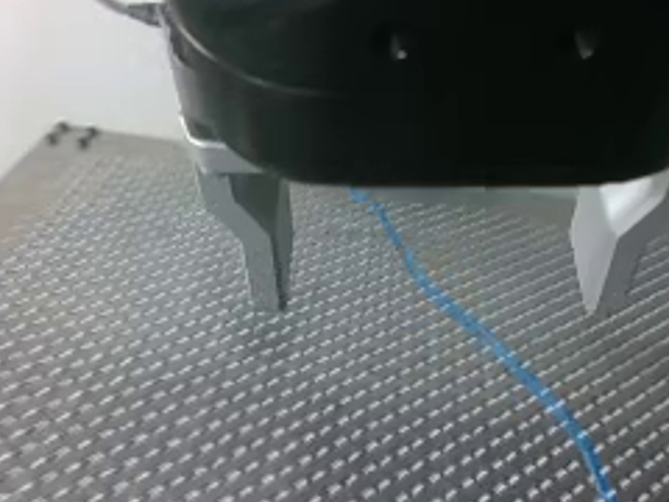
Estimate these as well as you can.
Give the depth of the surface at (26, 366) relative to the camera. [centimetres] 56.8 cm.
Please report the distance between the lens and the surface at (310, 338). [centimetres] That's 62.4 cm.
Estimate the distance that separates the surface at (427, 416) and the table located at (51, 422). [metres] I get 0.238 m.
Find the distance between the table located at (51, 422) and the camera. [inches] Roughly 20.7 in from the viewpoint.
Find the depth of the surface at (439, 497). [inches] Its depth is about 19.8 in.
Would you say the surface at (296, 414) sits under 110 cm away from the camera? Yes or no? Yes
